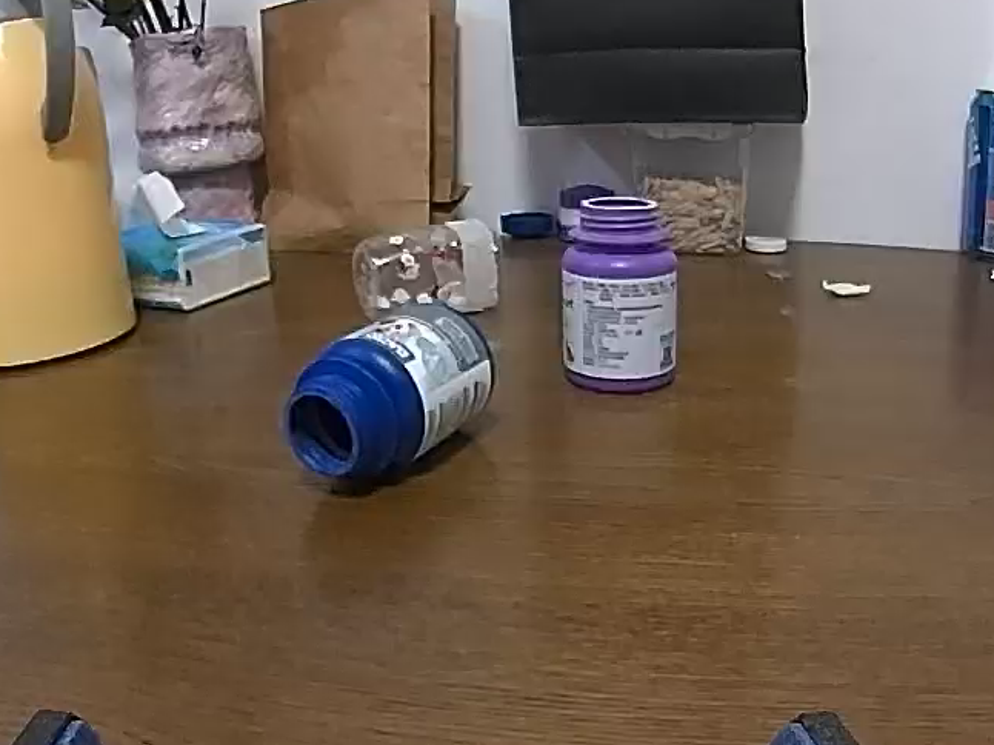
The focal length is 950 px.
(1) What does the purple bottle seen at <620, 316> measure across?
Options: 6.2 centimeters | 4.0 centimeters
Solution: 6.2 centimeters
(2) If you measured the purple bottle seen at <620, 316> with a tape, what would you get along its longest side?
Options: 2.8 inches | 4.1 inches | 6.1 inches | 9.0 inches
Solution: 4.1 inches
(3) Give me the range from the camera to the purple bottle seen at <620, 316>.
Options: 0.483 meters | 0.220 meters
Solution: 0.483 meters
